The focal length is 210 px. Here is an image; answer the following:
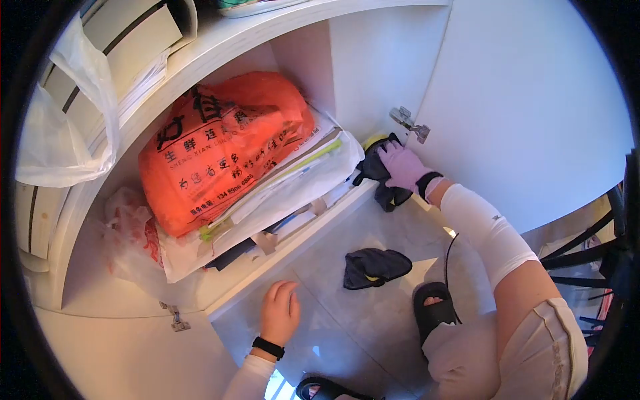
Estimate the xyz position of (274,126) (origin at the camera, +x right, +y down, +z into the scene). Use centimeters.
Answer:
(-7.8, -10.9, 28.1)

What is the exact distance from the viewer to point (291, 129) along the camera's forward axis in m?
0.311

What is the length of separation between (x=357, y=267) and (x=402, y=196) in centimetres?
25.0

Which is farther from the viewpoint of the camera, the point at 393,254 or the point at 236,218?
the point at 393,254

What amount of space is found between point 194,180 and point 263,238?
7.33 inches

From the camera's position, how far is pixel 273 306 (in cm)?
34.9

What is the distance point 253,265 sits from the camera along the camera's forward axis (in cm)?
46.5

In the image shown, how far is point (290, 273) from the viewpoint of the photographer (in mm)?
563

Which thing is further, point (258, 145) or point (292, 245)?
point (292, 245)

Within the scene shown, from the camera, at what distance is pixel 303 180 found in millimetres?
401

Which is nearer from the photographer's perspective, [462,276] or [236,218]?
[236,218]

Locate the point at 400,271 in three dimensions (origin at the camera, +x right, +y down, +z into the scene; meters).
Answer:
(0.204, 0.199, 0.526)

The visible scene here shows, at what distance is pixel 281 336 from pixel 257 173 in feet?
1.015

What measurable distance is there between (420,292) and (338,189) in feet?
1.216

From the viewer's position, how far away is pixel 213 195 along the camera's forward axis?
275 mm

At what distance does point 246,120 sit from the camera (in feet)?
0.827

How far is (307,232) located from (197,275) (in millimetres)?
322

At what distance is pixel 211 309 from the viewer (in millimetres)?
439

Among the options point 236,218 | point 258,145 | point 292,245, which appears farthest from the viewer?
point 292,245

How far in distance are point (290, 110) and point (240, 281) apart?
421 mm

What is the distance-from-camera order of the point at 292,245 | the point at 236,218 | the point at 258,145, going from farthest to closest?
the point at 292,245 > the point at 236,218 > the point at 258,145

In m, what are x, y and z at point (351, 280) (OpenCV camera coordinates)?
(0.064, 0.210, 0.515)

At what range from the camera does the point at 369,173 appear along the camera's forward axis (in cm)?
50.0
